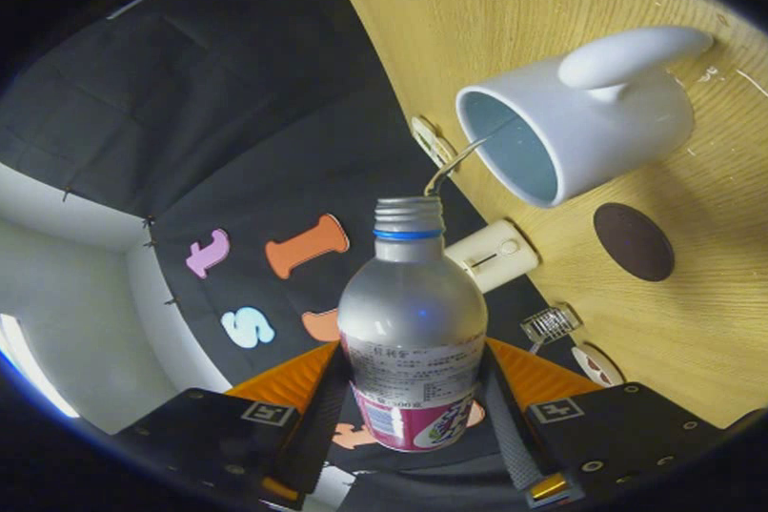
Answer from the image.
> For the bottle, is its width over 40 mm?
Yes.
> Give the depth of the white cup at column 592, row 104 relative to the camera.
83 mm.
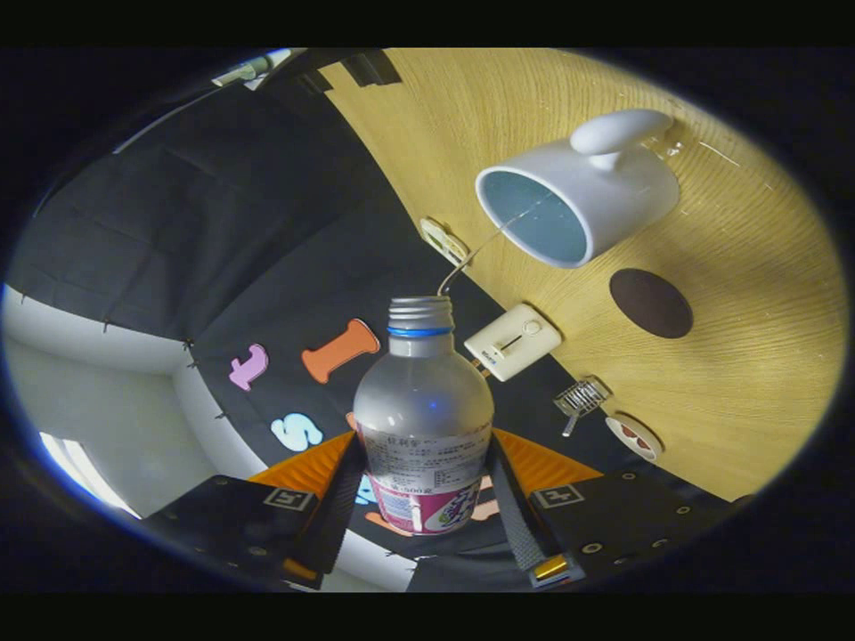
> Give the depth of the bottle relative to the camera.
103 mm.
